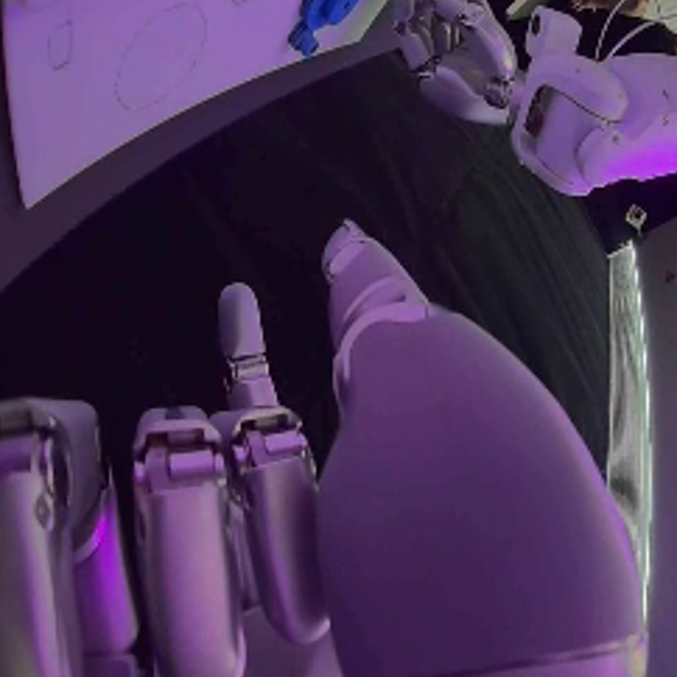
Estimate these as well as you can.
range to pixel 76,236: 10 inches
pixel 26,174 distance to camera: 6 inches
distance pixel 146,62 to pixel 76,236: 5 inches
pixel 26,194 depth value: 6 inches
